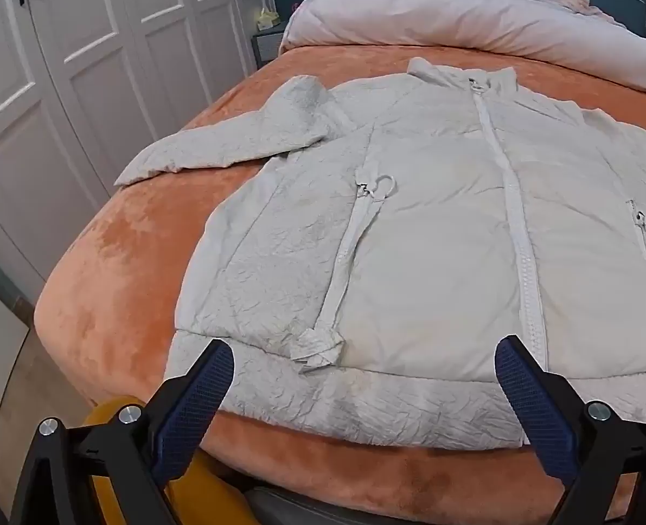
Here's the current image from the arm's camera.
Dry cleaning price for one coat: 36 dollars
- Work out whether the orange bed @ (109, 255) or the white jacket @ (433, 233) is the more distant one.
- the orange bed
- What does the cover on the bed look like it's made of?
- It seems to be made of a soft, plush, velvety fabric.
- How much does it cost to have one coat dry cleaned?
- It costs 36 dollars to dry clean one coat.
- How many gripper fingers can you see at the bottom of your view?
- Two fingers
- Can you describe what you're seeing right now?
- A pale, off-white zip-up jacket is spread out on a bed with an orange cover, with white panelled doors to the left and two dark gripper fingers in the foreground.
